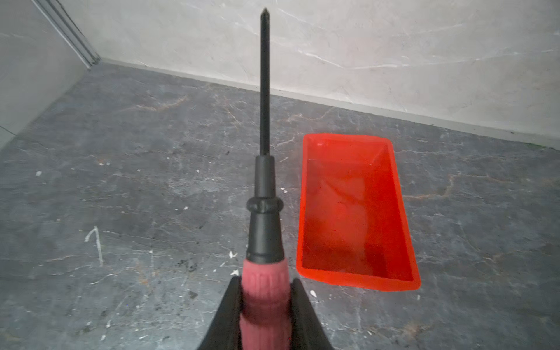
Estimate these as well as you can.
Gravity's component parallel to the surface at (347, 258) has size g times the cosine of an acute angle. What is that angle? approximately 89 deg
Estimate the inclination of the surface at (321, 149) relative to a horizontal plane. approximately 88 deg
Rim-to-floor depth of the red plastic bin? approximately 6 centimetres
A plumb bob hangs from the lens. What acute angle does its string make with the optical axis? approximately 29 deg
